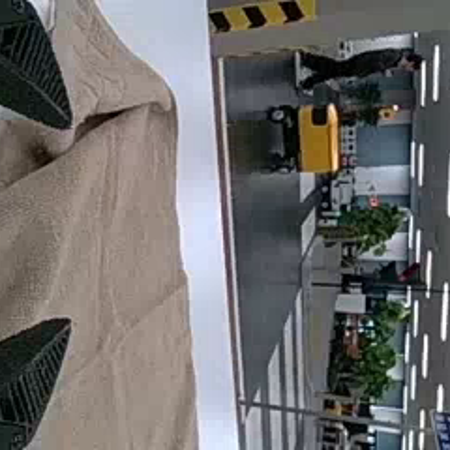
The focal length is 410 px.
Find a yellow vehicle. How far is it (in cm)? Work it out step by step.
Pixel: (310, 122)
Edge pixels: (303, 105), (303, 171)
Apparent span = 171 - 105 = 66 px
True span ≈ 72.4 cm
Distance from the camera = focal length * true span / apparent span = 410 * 72.4 / 66 = 449.8 cm
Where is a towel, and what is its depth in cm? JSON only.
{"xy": [53, 244], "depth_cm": 29.7}
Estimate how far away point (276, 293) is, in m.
5.04
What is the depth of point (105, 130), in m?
0.36
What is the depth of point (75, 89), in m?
0.30
